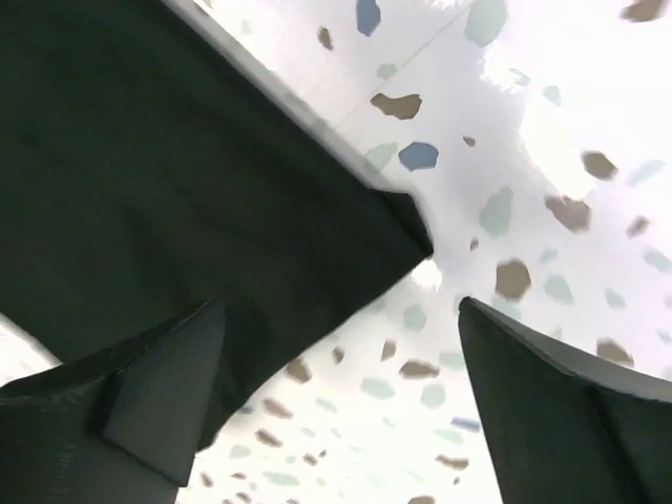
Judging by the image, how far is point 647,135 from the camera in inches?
5.84

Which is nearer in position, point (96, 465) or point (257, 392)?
point (96, 465)

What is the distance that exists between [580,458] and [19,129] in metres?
0.257

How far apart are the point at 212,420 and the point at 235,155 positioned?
0.164m

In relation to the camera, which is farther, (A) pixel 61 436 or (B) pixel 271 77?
(B) pixel 271 77

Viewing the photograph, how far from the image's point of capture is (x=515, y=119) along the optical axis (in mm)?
155

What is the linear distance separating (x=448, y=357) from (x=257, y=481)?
18.2cm

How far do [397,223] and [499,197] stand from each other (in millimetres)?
43

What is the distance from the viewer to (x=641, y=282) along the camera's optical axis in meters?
0.173

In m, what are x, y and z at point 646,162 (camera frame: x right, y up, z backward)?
(0.113, 0.036, -0.152)

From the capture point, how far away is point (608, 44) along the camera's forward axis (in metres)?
0.138

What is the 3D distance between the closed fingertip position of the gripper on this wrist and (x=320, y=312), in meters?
0.063

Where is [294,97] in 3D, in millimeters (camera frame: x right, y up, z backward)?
(-20, 66, -168)

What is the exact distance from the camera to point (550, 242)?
17.3 cm

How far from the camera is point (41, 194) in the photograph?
213 mm

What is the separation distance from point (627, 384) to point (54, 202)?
251 mm

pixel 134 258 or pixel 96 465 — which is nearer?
pixel 96 465

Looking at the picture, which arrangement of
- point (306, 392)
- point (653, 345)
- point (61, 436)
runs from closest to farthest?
point (61, 436) < point (653, 345) < point (306, 392)

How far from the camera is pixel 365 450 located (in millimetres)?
258

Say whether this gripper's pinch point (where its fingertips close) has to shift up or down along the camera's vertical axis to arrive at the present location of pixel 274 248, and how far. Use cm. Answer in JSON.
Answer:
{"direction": "up", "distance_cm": 2.3}

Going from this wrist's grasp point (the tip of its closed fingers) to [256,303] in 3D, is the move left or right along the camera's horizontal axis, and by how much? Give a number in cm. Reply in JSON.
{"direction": "left", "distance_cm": 4.4}

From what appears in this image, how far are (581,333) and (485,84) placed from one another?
4.76 inches

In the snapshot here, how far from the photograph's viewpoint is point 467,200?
6.79 inches

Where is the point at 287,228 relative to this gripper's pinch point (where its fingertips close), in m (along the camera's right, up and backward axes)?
(-0.025, 0.032, -0.044)

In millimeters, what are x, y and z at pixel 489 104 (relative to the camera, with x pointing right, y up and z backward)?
(55, 58, -154)

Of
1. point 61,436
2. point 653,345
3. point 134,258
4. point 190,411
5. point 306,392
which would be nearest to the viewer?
point 61,436

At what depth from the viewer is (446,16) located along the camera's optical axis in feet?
0.474
